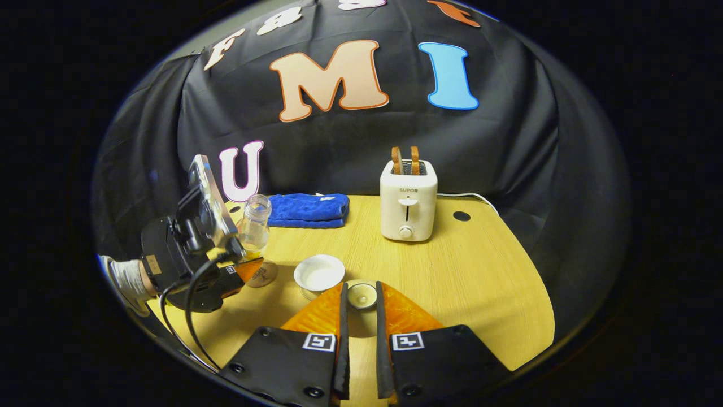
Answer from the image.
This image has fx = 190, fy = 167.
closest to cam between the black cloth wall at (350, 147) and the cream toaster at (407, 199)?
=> Pretty sure it's the cream toaster.
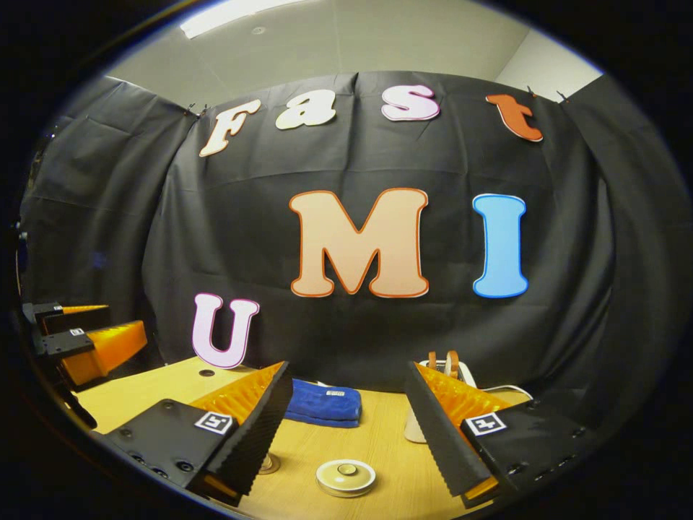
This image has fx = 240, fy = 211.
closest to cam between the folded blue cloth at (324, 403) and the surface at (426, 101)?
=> Pretty sure it's the folded blue cloth at (324, 403).
